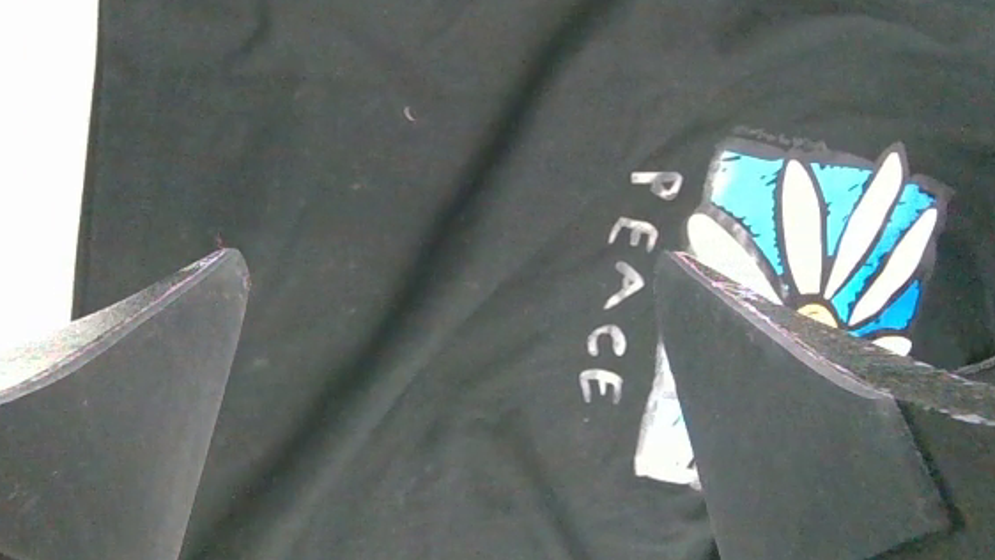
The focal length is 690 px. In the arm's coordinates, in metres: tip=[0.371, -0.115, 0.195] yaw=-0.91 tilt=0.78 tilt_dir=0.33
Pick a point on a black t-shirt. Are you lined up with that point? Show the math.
Black t-shirt: at (448, 68)
Spot straight below the gripper: (330, 179)
Offset right in the picture ≈ 0.054 m
Offset up in the picture ≈ 0.049 m
Picture right, in the arm's axes = (cos(yaw), sin(yaw)) = (cos(-0.91), sin(-0.91)) = (0.614, -0.790)
Picture up, in the arm's axes = (-sin(yaw), cos(yaw)) = (0.790, 0.614)
Move = offset right × picture right + offset up × picture up = 0.054 × (0.614, -0.790) + 0.049 × (0.790, 0.614) = (0.072, -0.013) m
Goal = tip + move = (0.371, -0.115) + (0.072, -0.013) = (0.443, -0.128) m
Length of the move = √(0.072² + (-0.013)²) = 0.073 m
Lined up (within 0.02 m)? 0.073 ≥ 0.02, so no
